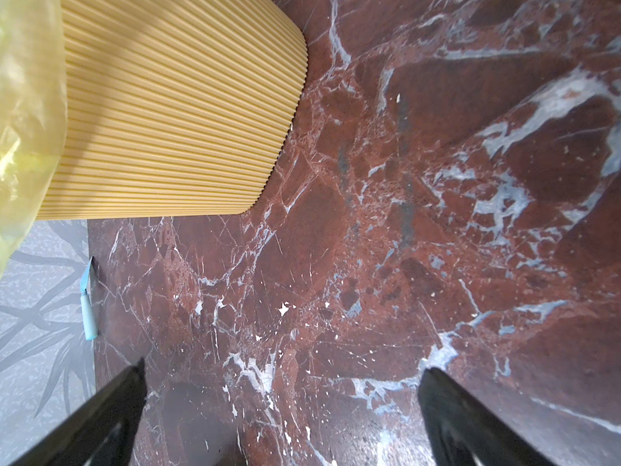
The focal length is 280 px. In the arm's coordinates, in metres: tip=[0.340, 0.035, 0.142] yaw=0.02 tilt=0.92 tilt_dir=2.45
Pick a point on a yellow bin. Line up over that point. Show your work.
Yellow bin: pixel (187, 54)
Where the gripper would land: (414, 311)
Error right in the image ≈ -0.090 m
Error up in the image ≈ 0.156 m
Image right, in the arm's axes = (cos(yaw), sin(yaw)) = (cos(0.02), sin(0.02)) = (1.000, 0.020)
Image up, in the arm's axes = (-sin(yaw), cos(yaw)) = (-0.020, 1.000)
Move = error right × image right + error up × image up = -0.090 × (1.000, 0.020) + 0.156 × (-0.020, 1.000) = (-0.093, 0.154) m
New position = tip + move = (0.340, 0.035) + (-0.093, 0.154) = (0.247, 0.189) m
Distance to move = √((-0.093)² + 0.154²) = 0.180 m
Lined up already (within 0.02 m)? 0.180 ≥ 0.02, so no
